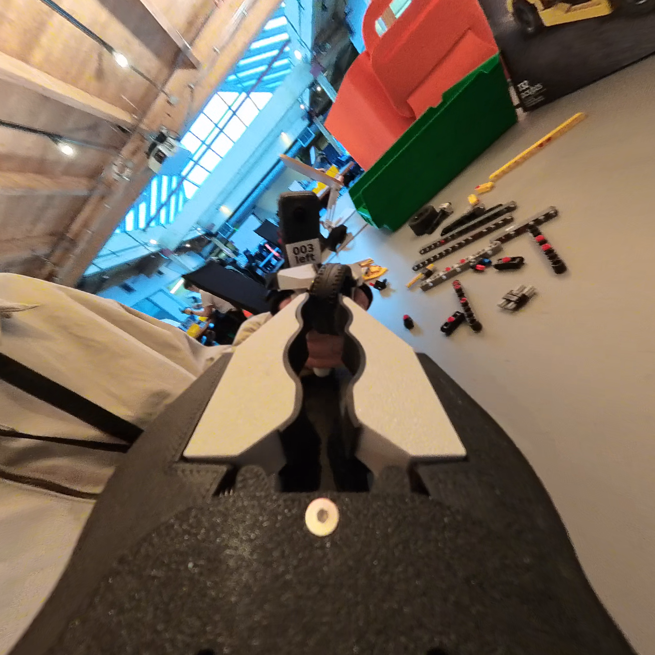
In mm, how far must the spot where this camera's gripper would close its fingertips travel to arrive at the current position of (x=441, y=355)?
131

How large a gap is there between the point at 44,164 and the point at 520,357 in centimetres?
540.5

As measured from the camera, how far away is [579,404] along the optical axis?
14.0 cm

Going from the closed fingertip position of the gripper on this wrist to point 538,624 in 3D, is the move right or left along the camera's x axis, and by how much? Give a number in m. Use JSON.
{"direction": "right", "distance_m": 0.030}

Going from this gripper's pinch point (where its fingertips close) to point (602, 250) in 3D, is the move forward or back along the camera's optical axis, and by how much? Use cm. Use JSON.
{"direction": "forward", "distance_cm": 3.7}

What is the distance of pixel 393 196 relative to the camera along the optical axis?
0.50 m

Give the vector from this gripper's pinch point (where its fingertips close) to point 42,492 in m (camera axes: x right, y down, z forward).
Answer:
(-0.193, 0.127, 0.035)

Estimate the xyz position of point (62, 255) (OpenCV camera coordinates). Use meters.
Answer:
(-4.383, -1.198, 4.541)

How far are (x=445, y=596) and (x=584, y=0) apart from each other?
1.844ft

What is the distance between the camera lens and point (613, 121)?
276 millimetres

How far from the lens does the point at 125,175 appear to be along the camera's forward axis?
4.20 metres

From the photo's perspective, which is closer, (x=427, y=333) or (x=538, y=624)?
(x=538, y=624)

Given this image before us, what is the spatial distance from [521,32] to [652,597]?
594mm

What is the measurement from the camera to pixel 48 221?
13.470ft

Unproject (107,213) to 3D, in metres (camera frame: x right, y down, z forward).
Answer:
(-3.512, -1.831, 4.397)

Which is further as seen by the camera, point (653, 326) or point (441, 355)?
point (441, 355)

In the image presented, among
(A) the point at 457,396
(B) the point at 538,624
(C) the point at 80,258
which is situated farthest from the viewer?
(C) the point at 80,258

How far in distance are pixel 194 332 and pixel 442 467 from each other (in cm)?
378.9

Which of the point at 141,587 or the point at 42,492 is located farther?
the point at 42,492

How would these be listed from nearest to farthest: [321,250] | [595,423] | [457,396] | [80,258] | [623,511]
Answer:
[457,396] < [623,511] < [595,423] < [321,250] < [80,258]

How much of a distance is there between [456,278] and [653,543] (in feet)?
0.76

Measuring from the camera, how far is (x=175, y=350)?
0.36 metres

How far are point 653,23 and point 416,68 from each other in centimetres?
41.6

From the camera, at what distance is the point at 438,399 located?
7.8cm

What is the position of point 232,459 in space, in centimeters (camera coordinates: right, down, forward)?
(-2.2, 3.0, 6.3)

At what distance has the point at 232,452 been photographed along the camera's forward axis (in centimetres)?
6.4

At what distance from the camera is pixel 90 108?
3.11 m
